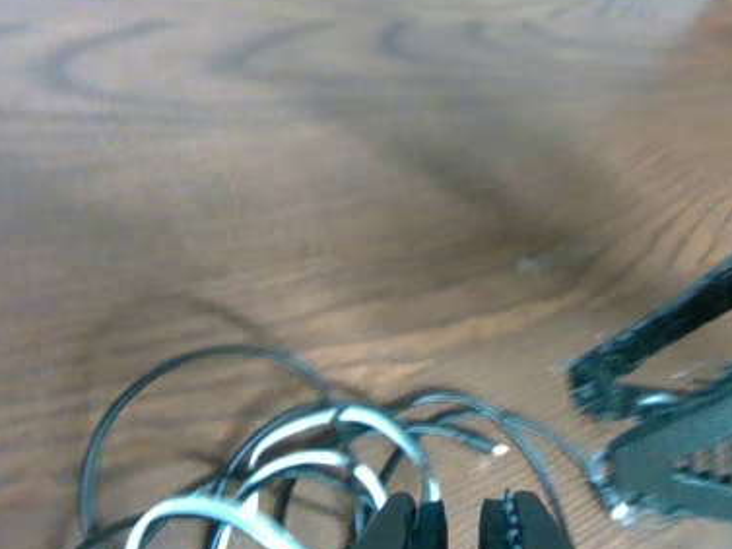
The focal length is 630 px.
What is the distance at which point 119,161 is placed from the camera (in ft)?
1.31

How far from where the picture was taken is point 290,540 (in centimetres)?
32.3

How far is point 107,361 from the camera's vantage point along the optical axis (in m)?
0.34

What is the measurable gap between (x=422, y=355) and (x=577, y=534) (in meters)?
0.15

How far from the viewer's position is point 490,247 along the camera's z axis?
1.497ft

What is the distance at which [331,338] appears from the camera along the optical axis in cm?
38.4

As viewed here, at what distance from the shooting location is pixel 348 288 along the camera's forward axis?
0.41 metres

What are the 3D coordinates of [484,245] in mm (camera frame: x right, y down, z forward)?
(87, -21, 455)

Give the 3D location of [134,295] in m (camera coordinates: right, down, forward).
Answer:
(-0.122, 0.012, 0.363)

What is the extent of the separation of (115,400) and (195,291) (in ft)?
0.24

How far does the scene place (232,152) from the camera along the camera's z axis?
42.8 centimetres

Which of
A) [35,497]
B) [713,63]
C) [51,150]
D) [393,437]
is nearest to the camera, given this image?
[35,497]

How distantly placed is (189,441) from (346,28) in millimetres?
344

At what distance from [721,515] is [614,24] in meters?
0.65

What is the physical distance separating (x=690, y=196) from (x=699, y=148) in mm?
78

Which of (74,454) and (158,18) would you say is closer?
(74,454)

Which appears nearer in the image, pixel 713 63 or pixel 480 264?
pixel 480 264

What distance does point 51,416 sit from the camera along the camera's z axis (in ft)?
1.06

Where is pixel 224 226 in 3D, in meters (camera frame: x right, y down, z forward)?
(-0.083, -0.029, 0.400)

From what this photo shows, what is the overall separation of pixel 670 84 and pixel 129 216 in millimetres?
554

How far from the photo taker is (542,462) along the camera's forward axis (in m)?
0.39

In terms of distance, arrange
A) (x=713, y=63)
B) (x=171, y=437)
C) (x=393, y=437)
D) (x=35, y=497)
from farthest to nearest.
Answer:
(x=713, y=63), (x=393, y=437), (x=171, y=437), (x=35, y=497)

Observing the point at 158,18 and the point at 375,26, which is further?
the point at 375,26
